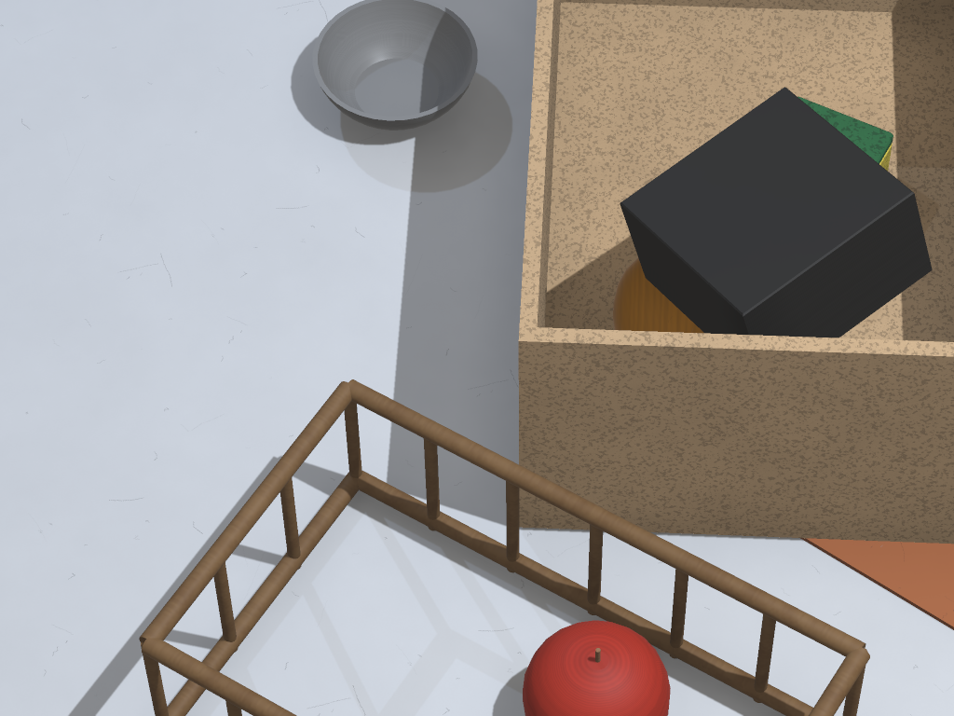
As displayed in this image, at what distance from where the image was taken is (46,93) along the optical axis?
1798 millimetres

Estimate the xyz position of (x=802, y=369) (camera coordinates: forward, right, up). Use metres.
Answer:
(1.484, 0.159, -0.006)

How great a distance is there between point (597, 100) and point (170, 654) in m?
0.484

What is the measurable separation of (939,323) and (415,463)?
0.303m

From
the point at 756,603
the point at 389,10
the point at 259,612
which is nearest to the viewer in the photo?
the point at 756,603

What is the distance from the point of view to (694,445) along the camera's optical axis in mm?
1543

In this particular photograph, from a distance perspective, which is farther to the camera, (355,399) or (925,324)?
(925,324)

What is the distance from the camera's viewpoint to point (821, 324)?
1545 millimetres

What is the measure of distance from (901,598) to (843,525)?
4.9 centimetres

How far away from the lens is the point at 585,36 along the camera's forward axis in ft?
5.941

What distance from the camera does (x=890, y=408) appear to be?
59.34 inches

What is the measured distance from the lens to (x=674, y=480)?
5.153 feet

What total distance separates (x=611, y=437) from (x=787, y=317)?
0.108 meters

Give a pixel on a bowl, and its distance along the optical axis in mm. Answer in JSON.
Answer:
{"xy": [395, 61], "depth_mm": 1804}

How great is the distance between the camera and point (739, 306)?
150.9 cm

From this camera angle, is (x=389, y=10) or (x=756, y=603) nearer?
(x=756, y=603)

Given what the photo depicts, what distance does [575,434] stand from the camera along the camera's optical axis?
1541 millimetres

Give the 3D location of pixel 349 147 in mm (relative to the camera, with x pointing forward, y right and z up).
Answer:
(1771, -74, 123)
